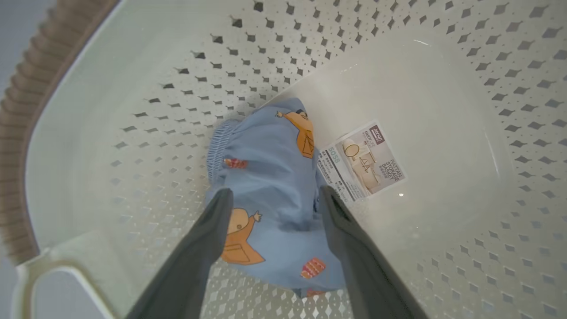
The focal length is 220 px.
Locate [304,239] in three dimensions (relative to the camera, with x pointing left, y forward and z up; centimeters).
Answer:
(-1.3, 13.2, -5.2)

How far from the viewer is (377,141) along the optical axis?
0.555 ft

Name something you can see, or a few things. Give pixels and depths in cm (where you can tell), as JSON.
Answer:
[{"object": "paper label", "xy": [361, 161], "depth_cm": 17.5}, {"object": "cream basket", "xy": [133, 110]}]

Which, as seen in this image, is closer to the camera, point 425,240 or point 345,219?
point 345,219

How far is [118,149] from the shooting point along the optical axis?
11.5 cm

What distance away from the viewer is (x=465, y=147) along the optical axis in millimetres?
152

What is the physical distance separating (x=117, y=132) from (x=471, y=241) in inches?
9.59

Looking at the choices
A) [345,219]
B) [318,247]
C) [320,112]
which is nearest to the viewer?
[345,219]

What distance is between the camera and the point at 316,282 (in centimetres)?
14.2

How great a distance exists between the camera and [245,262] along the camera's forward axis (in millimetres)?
138

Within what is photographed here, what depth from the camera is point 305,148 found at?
0.492 feet

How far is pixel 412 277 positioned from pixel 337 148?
12.0cm

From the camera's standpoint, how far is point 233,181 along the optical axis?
0.139 metres

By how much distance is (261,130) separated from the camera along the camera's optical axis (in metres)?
0.145

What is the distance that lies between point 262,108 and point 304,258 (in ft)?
0.341

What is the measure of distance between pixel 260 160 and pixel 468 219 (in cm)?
16.3

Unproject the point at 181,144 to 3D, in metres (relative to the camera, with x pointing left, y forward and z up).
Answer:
(0.071, 0.149, 0.008)
